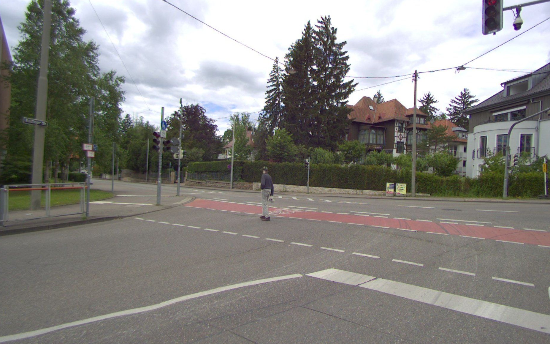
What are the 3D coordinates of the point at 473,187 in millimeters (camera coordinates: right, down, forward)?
(16175, 1167, 23520)

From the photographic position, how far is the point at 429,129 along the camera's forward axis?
44164mm

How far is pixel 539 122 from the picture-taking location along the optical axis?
29060mm

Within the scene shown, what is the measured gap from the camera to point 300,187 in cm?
2982

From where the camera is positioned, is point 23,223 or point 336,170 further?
point 336,170

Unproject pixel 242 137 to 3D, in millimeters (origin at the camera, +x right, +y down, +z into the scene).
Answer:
(-6575, -6721, 59713)

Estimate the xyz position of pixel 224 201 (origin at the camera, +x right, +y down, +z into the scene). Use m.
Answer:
(-2.46, 1.41, 14.37)

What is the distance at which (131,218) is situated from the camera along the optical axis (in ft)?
31.0

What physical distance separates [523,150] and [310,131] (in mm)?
23446

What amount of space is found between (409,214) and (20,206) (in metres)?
14.1

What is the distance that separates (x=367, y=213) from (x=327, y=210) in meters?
1.54

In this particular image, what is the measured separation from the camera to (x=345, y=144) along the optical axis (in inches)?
1446

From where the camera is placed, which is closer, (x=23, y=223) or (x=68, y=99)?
(x=23, y=223)

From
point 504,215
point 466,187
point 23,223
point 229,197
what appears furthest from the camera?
point 466,187

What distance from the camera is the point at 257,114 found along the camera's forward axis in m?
62.0

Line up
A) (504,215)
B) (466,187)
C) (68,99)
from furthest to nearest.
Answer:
(466,187)
(68,99)
(504,215)

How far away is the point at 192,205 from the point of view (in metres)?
13.0

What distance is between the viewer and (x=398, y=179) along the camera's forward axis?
25.7 metres

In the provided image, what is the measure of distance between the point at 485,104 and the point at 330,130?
19207 mm

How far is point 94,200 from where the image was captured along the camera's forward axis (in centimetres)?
1350

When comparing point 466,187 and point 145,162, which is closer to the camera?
point 466,187

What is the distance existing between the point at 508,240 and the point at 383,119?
1936 inches

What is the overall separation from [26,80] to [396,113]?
49403 millimetres
